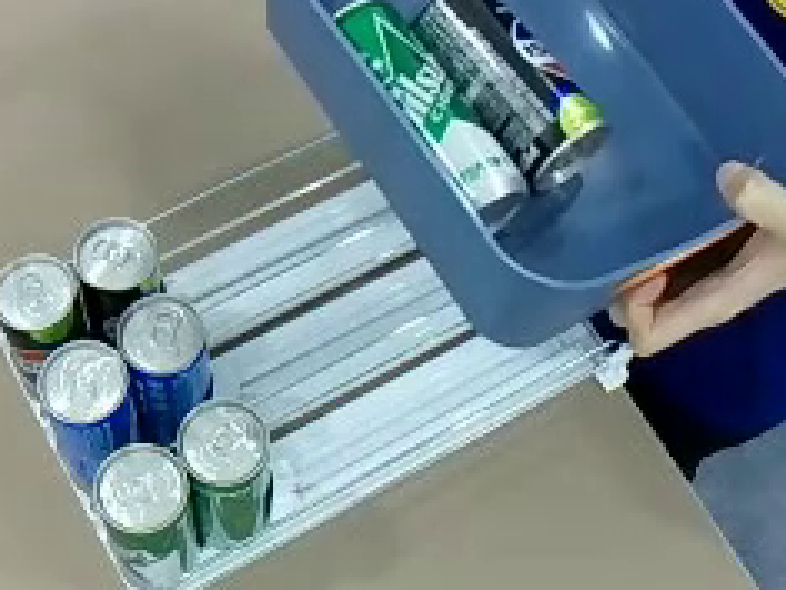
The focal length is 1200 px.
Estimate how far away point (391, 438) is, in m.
0.82
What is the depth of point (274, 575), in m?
0.77
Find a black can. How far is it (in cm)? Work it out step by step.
Pixel: (527, 101)
Edges: (474, 111), (546, 50)
Size in the image = √((546 - 474)² + (111 - 50)²) = 94 px
Real size ≈ 4.9 cm
Depth = focal length × real size / size in the image = 1200 × 4.9 / 94 = 62.6 cm
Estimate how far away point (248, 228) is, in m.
0.87
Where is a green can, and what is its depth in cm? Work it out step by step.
Pixel: (224, 445)
Edges: (192, 481), (269, 463)
Size in the image = √((269 - 192)² + (481 - 463)²) = 79 px
Real size ≈ 4.4 cm
Depth = focal length × real size / size in the image = 1200 × 4.4 / 79 = 66.8 cm
